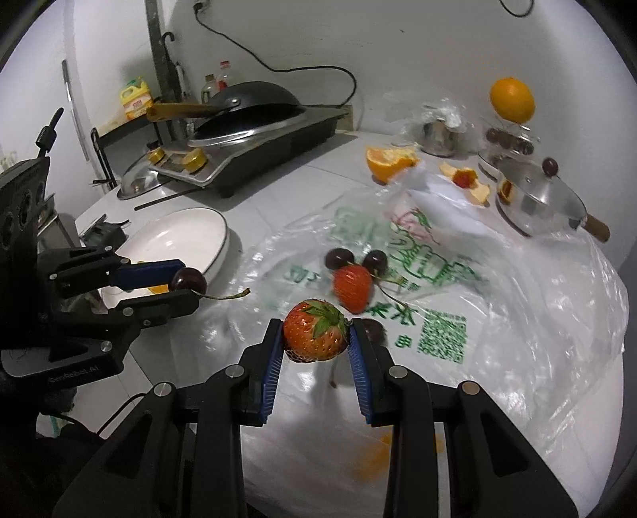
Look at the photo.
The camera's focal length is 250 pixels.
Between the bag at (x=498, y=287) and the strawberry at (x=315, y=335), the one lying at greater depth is the bag.
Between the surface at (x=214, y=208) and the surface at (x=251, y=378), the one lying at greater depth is the surface at (x=214, y=208).
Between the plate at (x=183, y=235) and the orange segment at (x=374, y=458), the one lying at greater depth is the plate.
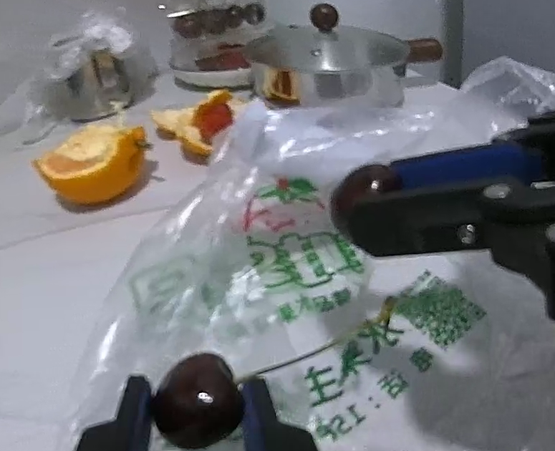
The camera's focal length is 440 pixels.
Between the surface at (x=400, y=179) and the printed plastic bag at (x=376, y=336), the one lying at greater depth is the printed plastic bag at (x=376, y=336).
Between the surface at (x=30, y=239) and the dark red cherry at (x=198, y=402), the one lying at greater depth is the surface at (x=30, y=239).
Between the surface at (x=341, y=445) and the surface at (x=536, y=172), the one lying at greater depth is the surface at (x=341, y=445).
